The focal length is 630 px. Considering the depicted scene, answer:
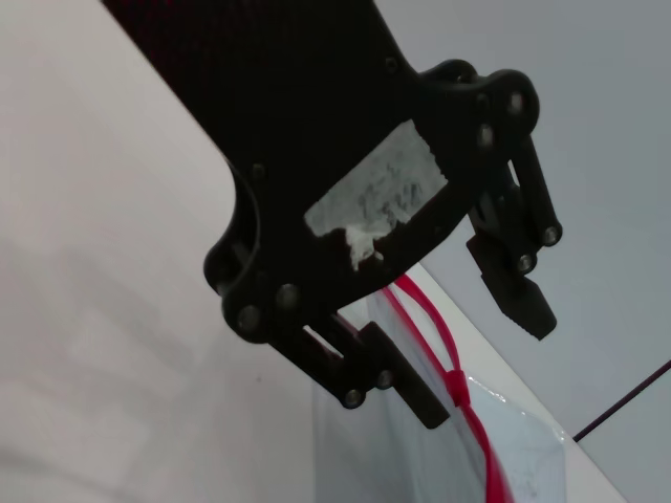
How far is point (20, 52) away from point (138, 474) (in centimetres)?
32.8

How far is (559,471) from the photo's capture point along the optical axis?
42.2 centimetres

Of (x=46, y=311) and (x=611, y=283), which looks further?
(x=611, y=283)

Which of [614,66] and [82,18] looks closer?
[614,66]

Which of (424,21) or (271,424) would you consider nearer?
(271,424)

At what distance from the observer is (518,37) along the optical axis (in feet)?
1.41

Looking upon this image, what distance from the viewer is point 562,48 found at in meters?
0.41

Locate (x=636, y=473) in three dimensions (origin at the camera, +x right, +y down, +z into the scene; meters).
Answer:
(0.196, 0.147, 0.426)

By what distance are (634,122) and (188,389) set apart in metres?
0.30

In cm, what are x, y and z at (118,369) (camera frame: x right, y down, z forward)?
(-11.0, 5.7, 31.5)

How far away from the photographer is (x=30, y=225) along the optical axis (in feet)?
1.15

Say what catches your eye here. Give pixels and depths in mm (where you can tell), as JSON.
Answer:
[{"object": "zipper", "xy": [425, 310], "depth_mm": 479}, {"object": "red document bag", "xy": [413, 467]}, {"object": "torn white tape label", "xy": [377, 195]}]

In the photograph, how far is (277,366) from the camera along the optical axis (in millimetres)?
367

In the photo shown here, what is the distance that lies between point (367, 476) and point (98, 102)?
0.32 m

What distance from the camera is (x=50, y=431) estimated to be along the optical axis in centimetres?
27.8

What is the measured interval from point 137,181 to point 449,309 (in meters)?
0.25

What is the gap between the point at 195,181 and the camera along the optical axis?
0.45 m

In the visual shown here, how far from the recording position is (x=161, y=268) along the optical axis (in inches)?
14.79
